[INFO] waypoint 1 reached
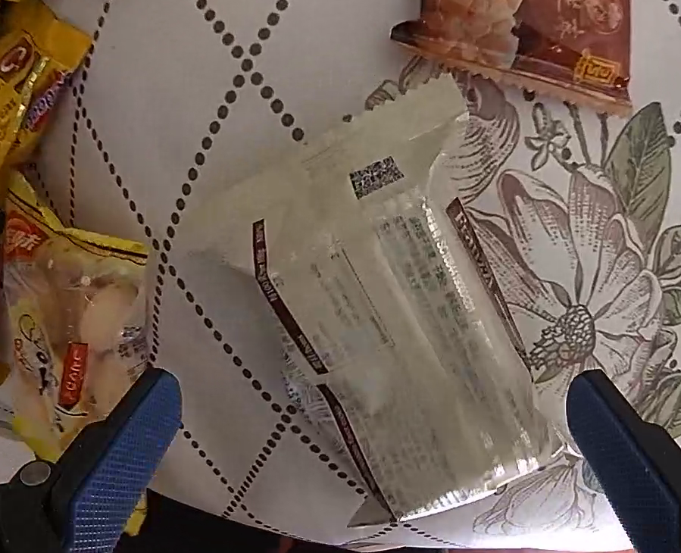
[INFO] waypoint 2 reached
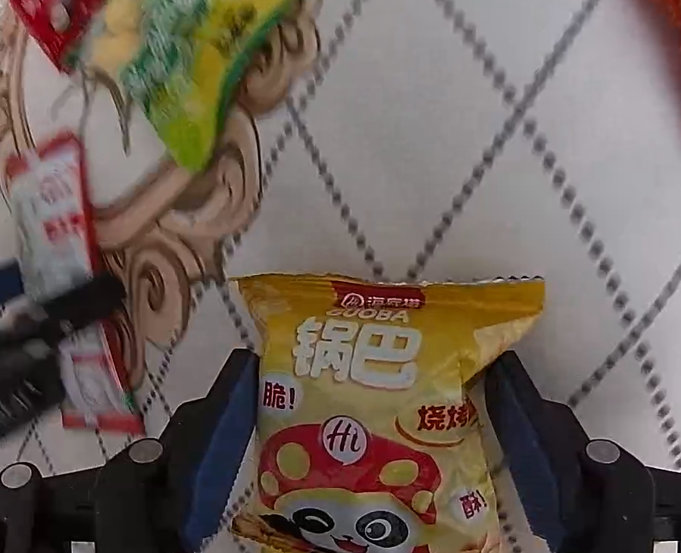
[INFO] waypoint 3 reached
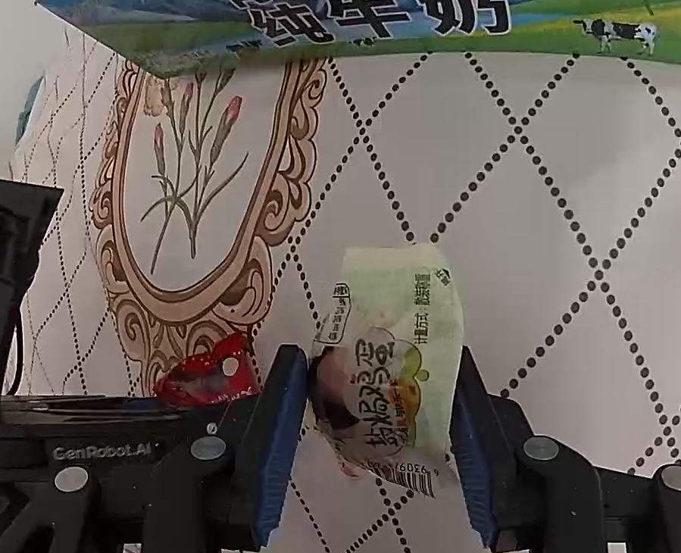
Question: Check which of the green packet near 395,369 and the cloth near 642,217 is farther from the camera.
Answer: The cloth, I'd say.

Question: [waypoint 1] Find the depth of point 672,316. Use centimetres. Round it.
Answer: Estimated at 10 cm.

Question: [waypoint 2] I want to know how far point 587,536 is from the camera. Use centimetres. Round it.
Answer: Approximately 6 cm.

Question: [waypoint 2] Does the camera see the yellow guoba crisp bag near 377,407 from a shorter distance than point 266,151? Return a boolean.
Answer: true

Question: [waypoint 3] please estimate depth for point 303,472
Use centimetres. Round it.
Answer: The camera is 22 cm from point 303,472.

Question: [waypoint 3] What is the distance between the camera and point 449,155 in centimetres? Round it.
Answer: The camera is 19 cm from point 449,155.

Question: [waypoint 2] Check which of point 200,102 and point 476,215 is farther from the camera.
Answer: Probably point 200,102.

